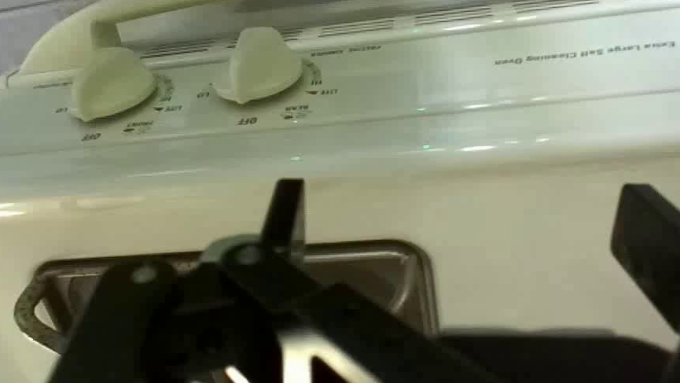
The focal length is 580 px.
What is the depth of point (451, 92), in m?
0.299
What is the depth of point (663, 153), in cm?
25.0
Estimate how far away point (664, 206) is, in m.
0.148
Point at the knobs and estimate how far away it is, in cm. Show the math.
Location: (265, 66)
Opposite edges: (245, 104), (281, 34)
Apparent span = √((281 − 245)² + (104 − 34)²) = 79 px
Real span ≈ 4.6 cm
Distance = focal length × real span / apparent span = 580 × 4.6 / 79 = 33.8 cm
